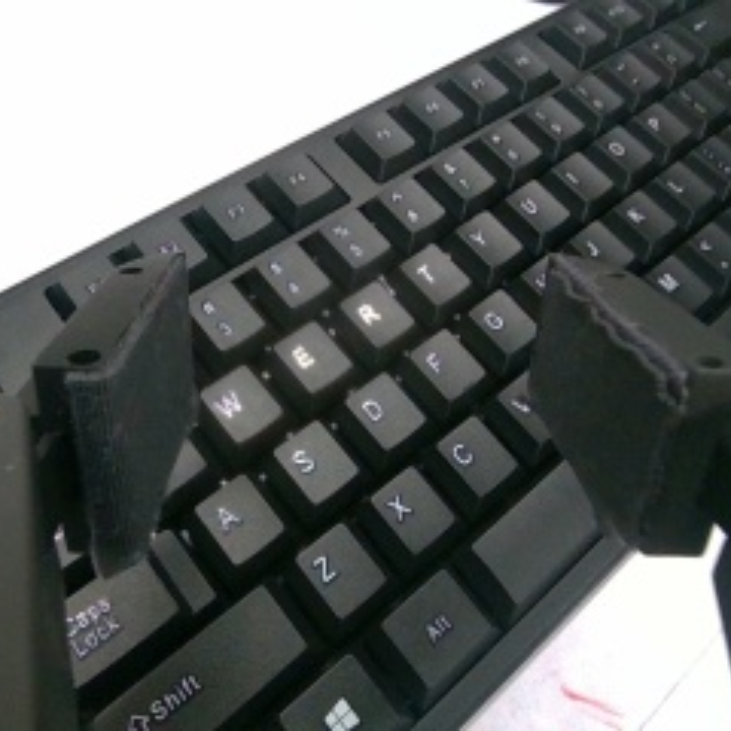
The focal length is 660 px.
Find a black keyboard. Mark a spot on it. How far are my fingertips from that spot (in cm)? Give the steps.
Where the fingertips would meet: pixel (349, 336), depth ≈ 10.8 cm
Black keyboard: pixel (708, 144), depth ≈ 19.0 cm
Ahead = object depth − fingertip depth = 19.0 − 10.8 = 8.2 cm
Right of the fingertips ≈ 10.8 cm
Down from the fingertips ≈ -5.9 cm
Total distance = √(ahead² + right² + down²) = √(8.2² + 10.8² + (-5.9)²) = 14.8 cm
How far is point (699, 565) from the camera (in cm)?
15.3
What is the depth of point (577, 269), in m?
0.09
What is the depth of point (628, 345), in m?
0.07
